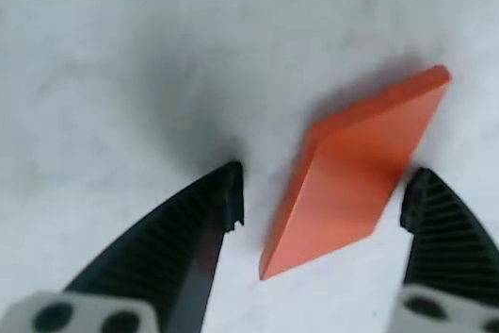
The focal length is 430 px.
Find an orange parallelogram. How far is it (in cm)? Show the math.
Location: (357, 170)
Opposite edges: (301, 148), (392, 192)
Size in pixels = √((392 - 301)² + (192 - 148)²) = 101 px
True size ≈ 3.3 cm
Depth = focal length × true size / size in pixels = 430 × 3.3 / 101 = 14.0 cm
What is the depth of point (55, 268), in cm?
14.3
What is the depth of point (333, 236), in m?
0.14
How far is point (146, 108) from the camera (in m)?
0.12
